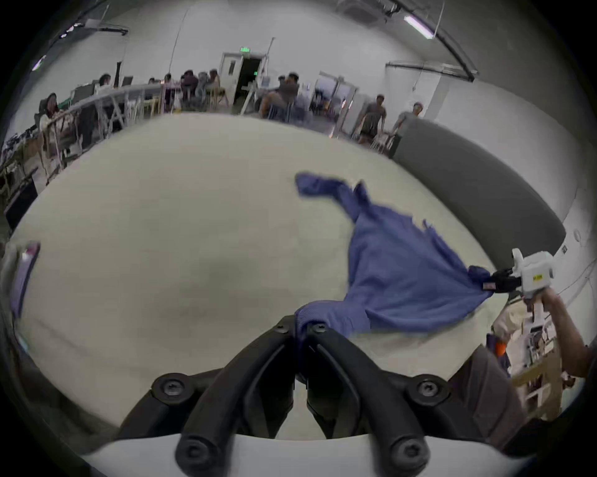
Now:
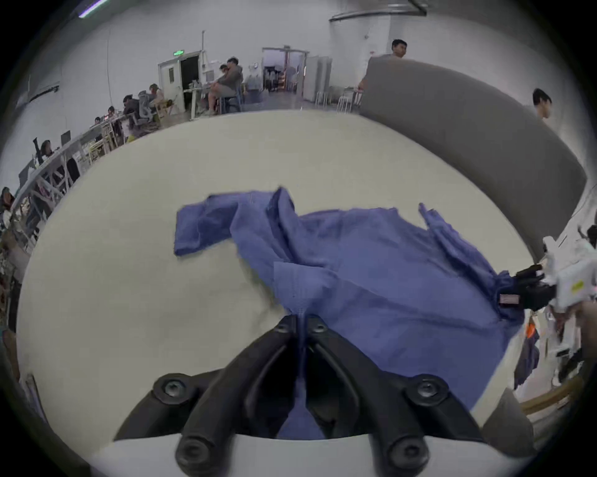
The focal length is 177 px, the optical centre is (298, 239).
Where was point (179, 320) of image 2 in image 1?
[307, 220]
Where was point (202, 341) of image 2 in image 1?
[323, 231]
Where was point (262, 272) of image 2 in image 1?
[352, 214]
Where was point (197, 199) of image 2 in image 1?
[301, 173]
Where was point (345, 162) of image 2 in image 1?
[383, 188]
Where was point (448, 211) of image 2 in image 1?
[441, 234]
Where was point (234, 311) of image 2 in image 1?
[338, 225]
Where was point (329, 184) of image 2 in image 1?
[375, 195]
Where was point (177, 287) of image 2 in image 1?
[303, 206]
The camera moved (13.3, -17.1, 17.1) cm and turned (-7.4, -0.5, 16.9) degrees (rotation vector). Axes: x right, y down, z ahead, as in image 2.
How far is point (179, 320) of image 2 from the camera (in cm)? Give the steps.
In image 1: (307, 220)
Lens distortion: too large to triangulate
Depth by eye ≈ 15.2 cm
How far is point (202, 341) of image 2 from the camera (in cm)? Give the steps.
In image 1: (323, 231)
Lens distortion: too large to triangulate
Depth by eye ≈ 14.3 cm
